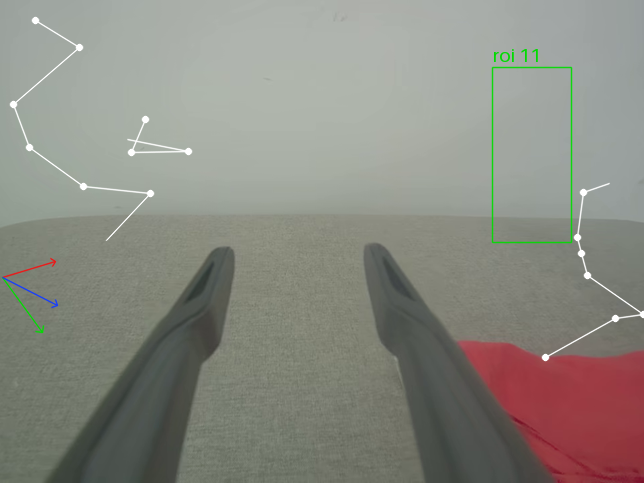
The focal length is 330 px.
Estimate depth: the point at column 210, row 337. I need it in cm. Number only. 8.2
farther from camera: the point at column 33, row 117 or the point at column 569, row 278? point at column 33, row 117
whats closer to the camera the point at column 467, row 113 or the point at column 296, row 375 point at column 296, row 375
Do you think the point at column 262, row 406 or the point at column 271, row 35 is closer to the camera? point at column 262, row 406
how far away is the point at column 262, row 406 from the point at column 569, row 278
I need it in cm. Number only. 35.3
